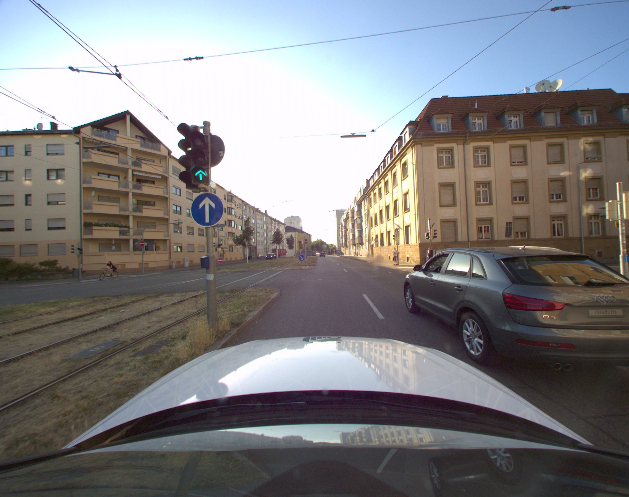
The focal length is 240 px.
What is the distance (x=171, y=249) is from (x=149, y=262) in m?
4.20

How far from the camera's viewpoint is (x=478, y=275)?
3337mm

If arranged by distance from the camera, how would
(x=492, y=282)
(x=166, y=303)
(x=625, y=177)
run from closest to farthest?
1. (x=492, y=282)
2. (x=166, y=303)
3. (x=625, y=177)

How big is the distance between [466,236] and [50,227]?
144 feet

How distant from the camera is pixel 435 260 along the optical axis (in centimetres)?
480

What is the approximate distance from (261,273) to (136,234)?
68.7 feet

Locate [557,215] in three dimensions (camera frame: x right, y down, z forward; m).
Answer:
(21.69, -2.84, 21.41)

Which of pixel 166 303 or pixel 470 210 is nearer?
pixel 166 303

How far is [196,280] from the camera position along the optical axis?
44.8 feet

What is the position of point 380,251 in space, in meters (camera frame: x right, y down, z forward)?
(9.24, 0.65, 35.32)

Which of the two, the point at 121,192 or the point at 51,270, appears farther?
the point at 121,192

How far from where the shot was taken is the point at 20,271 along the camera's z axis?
22.7m

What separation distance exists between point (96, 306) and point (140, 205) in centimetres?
2711

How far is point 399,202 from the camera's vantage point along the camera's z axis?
2637 centimetres

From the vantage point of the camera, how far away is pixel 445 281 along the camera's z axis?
400 centimetres

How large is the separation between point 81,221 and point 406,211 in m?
35.7

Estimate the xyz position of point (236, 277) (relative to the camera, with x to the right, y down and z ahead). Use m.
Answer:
(-5.15, 1.86, 14.63)

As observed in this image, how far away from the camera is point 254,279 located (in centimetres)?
1315

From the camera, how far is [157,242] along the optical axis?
103 feet

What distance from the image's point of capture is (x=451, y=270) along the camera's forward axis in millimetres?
4122

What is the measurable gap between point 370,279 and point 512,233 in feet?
48.3

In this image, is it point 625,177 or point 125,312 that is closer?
point 125,312

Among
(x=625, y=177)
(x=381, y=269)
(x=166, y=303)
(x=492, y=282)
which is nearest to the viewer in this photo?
(x=492, y=282)
